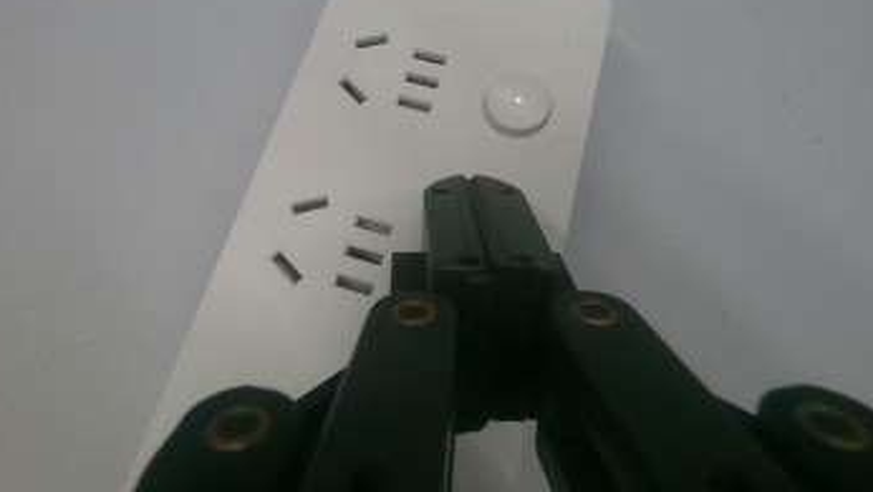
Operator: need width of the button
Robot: 1.4 centimeters
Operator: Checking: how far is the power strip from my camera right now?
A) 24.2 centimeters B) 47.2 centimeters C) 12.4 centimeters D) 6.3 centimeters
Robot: C)
